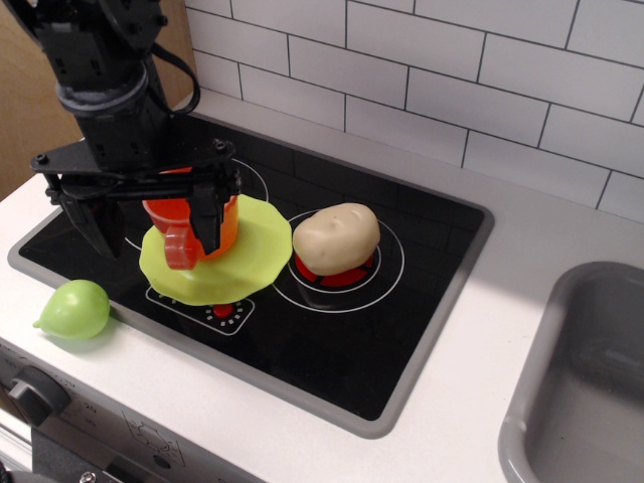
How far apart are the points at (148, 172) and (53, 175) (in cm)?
5.4
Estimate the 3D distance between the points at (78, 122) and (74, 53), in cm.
3.7
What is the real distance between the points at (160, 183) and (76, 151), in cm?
4.4
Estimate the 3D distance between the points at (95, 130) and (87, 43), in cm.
4.7
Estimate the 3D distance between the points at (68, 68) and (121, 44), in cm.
2.4
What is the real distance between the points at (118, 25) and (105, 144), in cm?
6.5
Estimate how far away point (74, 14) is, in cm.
24.2
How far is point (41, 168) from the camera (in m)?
0.303
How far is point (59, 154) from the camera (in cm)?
30.9
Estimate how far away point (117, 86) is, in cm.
25.8
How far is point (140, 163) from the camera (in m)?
0.295
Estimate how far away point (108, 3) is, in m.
0.229
